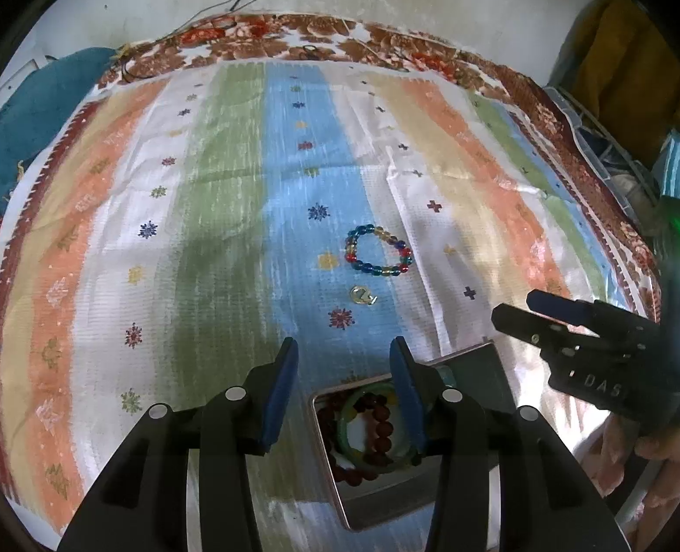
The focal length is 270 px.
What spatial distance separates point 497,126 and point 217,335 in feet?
2.440

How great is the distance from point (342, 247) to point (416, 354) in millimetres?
126

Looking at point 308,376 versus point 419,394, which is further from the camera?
point 308,376

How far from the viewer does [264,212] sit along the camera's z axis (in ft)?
0.881

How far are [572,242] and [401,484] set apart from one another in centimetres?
51.6

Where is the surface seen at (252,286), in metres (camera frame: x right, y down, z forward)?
(-0.078, 0.009, 0.229)

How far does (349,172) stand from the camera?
1.021ft

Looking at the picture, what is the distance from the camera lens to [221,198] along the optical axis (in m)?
0.267

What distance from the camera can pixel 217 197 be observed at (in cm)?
26.7

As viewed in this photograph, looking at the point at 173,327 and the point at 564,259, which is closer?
the point at 173,327

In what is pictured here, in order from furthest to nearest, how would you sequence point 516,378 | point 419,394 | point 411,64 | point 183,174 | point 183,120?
point 411,64 > point 183,120 > point 183,174 > point 516,378 > point 419,394

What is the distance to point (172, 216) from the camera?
0.244 metres

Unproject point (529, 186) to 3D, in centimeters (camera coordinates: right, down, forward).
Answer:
(37.7, -18.1, 41.6)

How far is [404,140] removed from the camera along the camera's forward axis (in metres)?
0.368

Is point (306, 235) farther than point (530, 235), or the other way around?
point (530, 235)

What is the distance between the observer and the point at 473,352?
17.0 centimetres

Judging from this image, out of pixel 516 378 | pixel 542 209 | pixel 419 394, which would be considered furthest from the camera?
pixel 542 209

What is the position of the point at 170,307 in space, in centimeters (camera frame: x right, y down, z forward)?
(-14.7, 2.7, 19.8)

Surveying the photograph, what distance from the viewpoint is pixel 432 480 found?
169mm

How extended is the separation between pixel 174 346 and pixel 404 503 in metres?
0.230

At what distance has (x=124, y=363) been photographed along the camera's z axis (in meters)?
0.165

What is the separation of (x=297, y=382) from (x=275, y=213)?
170 millimetres

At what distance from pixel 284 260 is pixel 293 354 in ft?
0.479
